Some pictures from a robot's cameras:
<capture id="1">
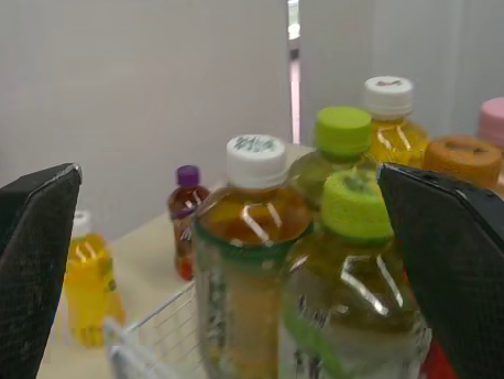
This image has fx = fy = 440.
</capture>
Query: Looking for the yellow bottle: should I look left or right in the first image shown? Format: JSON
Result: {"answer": "left"}
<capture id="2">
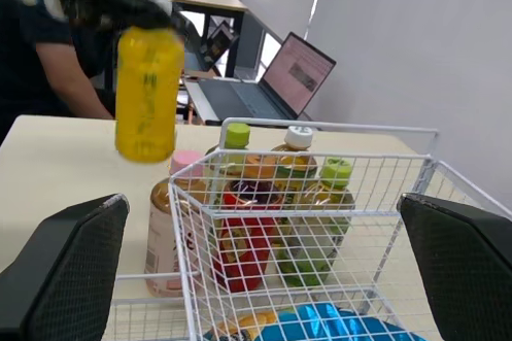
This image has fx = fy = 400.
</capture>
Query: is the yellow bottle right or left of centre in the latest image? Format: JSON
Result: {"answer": "left"}
